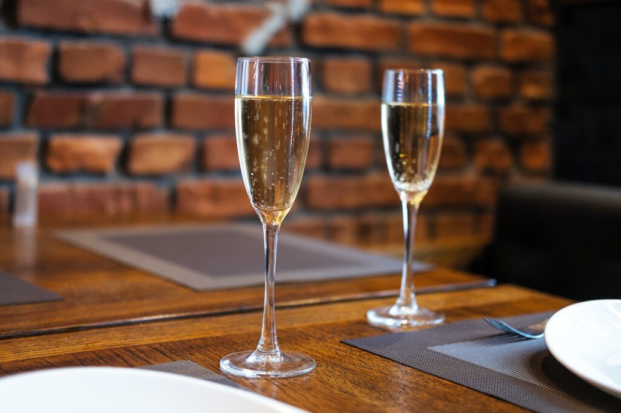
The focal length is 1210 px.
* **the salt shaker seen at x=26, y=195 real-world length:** 8.3 centimeters
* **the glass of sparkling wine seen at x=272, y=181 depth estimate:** 87.2 centimeters
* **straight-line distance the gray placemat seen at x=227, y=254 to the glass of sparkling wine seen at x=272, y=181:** 42.7 centimeters
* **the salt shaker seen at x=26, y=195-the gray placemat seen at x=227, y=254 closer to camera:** The gray placemat
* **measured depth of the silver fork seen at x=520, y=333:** 94.7 centimeters
